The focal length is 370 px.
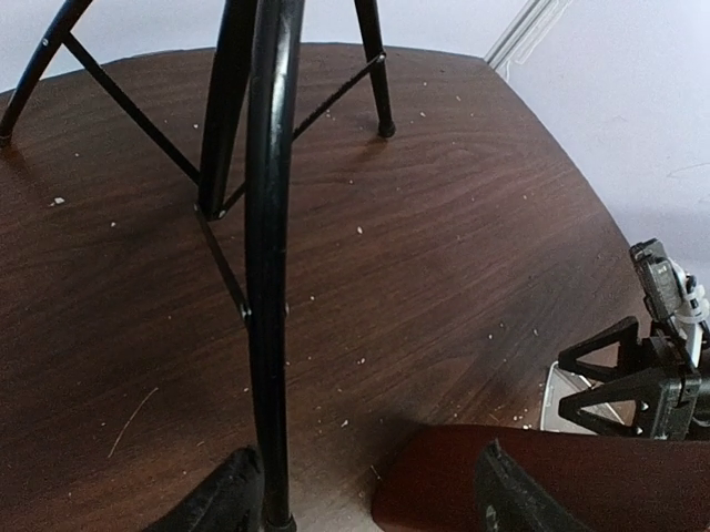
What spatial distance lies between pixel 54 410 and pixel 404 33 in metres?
0.63

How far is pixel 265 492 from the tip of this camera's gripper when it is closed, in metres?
0.10

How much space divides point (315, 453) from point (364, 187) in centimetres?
23.4

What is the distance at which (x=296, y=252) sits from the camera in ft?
0.93

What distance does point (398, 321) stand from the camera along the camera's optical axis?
0.960 ft

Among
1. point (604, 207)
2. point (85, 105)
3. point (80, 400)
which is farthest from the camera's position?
point (604, 207)

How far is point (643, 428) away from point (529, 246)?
260 millimetres

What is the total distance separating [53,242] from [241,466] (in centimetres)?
24.0

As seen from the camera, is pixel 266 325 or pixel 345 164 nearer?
pixel 266 325

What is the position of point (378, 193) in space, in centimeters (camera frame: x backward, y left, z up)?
(-34.6, -1.3, 7.9)

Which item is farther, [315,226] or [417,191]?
[417,191]

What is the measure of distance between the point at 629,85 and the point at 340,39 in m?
0.52

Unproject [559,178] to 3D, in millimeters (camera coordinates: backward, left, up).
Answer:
(-535, -314, 159)

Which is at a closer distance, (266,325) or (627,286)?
(266,325)

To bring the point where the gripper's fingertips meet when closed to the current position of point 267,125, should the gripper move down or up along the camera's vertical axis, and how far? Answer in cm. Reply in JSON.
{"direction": "up", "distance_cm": 9.3}

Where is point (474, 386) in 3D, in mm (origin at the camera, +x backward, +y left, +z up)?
(-294, -91, -91)

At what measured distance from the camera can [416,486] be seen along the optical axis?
20.0 cm

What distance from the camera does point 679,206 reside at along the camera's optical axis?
0.50 metres

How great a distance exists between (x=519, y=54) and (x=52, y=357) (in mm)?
873

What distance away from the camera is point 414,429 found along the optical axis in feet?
0.84

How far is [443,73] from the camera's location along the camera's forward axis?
533mm

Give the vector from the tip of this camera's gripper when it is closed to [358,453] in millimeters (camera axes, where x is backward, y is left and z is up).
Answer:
(-139, 5, -67)

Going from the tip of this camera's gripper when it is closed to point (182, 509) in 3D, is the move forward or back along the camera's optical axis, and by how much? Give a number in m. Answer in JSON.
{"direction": "back", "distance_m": 0.034}

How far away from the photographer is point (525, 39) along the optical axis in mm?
614

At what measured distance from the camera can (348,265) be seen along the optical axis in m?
0.30

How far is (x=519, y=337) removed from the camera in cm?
34.0

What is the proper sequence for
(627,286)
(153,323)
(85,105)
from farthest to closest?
(627,286), (85,105), (153,323)
